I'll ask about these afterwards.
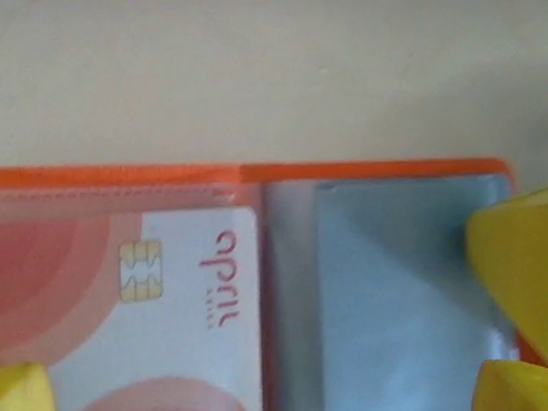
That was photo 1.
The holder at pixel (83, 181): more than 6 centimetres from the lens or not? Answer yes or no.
yes
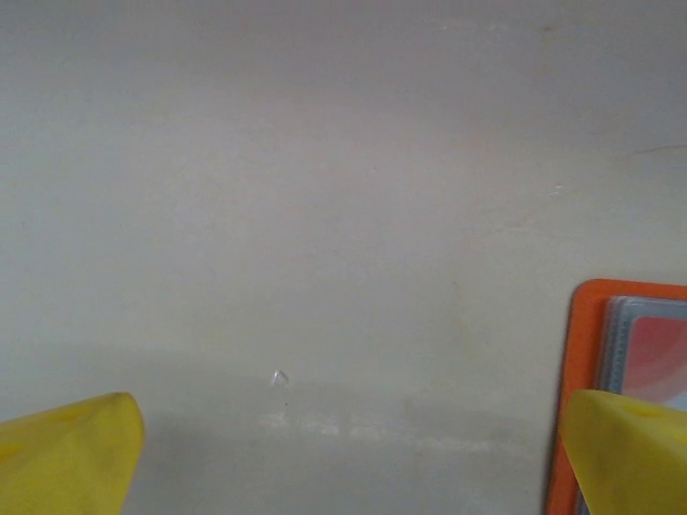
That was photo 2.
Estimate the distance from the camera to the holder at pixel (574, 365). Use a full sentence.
The camera sees the holder at pixel (574, 365) at a depth of 12.8 centimetres.
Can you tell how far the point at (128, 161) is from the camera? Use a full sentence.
The depth of the point at (128, 161) is 12.3 centimetres.
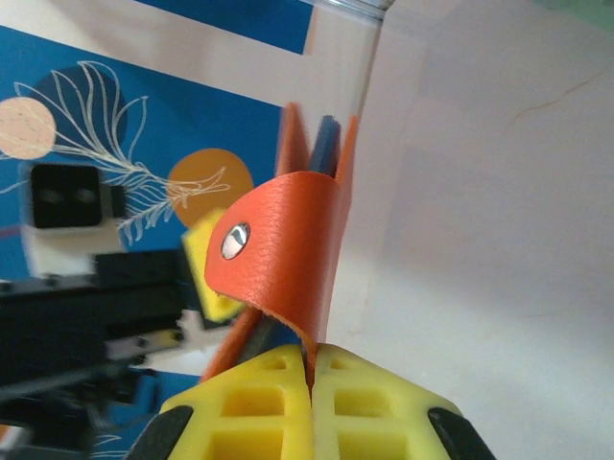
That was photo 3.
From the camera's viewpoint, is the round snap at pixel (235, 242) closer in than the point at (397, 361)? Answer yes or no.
yes
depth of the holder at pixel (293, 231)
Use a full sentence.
From the viewpoint of this photo, the holder at pixel (293, 231) is 8.4 centimetres away.
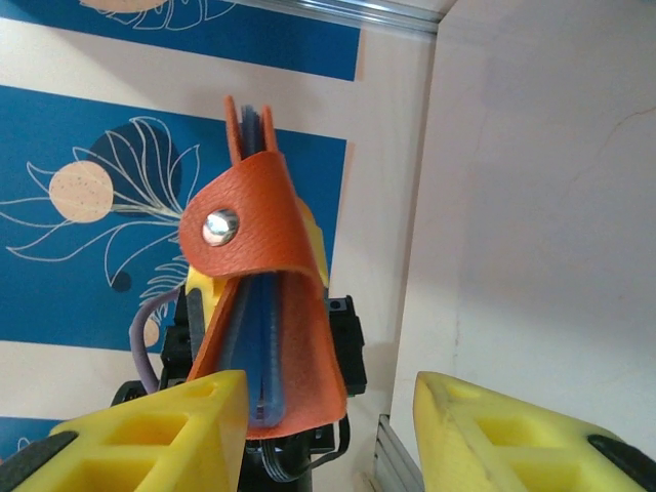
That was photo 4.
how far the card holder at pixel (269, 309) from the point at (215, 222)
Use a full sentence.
The card holder at pixel (269, 309) and the point at (215, 222) are 2.8 centimetres apart.
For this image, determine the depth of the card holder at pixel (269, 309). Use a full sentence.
In this image, the depth of the card holder at pixel (269, 309) is roughly 11.2 centimetres.
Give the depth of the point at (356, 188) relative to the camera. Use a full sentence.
The camera depth at the point at (356, 188) is 73.7 centimetres.
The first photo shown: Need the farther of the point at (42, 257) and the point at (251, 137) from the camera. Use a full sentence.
Out of the point at (42, 257) and the point at (251, 137), the one further from the camera is the point at (251, 137).
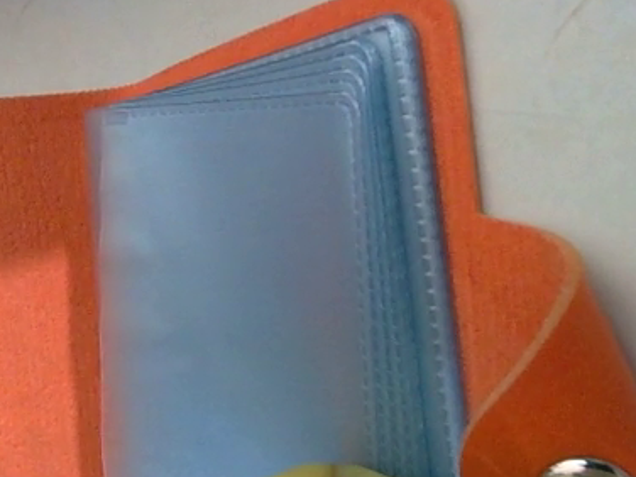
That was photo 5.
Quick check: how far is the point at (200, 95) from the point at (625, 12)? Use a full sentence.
The point at (625, 12) lies at a distance from the point at (200, 95) of about 6.2 centimetres.
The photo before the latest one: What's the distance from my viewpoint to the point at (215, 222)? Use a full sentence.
The point at (215, 222) lies at roughly 10.0 centimetres from the camera.
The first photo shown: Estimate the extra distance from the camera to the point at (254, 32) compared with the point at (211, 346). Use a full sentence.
The range offset of the point at (254, 32) beyond the point at (211, 346) is 2.0 centimetres.
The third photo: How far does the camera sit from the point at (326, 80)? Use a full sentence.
The estimated depth of the point at (326, 80) from the camera is 74.5 centimetres.
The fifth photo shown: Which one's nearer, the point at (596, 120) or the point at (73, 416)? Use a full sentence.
Between the point at (596, 120) and the point at (73, 416), the one that comes first in depth is the point at (596, 120).
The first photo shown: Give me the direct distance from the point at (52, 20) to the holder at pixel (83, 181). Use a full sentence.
The straight-line distance between the point at (52, 20) and the holder at pixel (83, 181) is 3.7 centimetres.
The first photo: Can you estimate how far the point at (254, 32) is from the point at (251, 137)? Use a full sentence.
The segment joining the point at (251, 137) and the point at (254, 32) has a length of 2.6 centimetres.
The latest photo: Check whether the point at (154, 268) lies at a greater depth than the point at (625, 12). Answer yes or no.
yes
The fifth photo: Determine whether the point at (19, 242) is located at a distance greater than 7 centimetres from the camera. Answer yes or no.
yes
